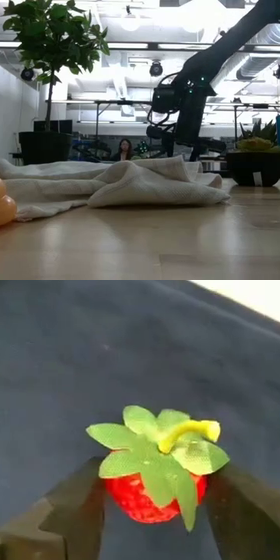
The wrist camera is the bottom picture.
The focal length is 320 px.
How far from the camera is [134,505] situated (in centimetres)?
9.4

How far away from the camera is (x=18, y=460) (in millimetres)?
126

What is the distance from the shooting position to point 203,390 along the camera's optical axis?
104 millimetres

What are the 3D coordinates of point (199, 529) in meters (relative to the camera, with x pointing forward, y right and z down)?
(0.121, 0.022, 0.040)

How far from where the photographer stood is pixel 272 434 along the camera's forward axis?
10.6 cm

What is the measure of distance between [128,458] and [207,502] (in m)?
0.027

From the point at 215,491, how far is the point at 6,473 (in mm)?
84

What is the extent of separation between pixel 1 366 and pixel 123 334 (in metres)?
0.047

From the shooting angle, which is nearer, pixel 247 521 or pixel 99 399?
pixel 247 521

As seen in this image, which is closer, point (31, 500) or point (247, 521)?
point (247, 521)

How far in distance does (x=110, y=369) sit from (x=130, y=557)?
7.4 cm

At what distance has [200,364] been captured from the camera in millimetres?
101

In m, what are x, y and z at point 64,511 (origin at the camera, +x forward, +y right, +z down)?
(0.067, -0.016, 0.019)

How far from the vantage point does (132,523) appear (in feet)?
0.416

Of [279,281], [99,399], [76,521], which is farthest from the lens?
[99,399]

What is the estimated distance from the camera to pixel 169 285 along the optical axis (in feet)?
0.303

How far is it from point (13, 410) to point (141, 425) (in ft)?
0.170

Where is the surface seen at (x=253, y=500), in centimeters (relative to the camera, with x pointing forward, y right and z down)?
(7.3, 2.5, 1.8)

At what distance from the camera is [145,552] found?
12.6 cm

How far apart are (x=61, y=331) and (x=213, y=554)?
96mm

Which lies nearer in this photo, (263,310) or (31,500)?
(263,310)

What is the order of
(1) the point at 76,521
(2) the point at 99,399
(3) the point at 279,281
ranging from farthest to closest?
(2) the point at 99,399, (3) the point at 279,281, (1) the point at 76,521

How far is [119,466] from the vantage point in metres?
0.094
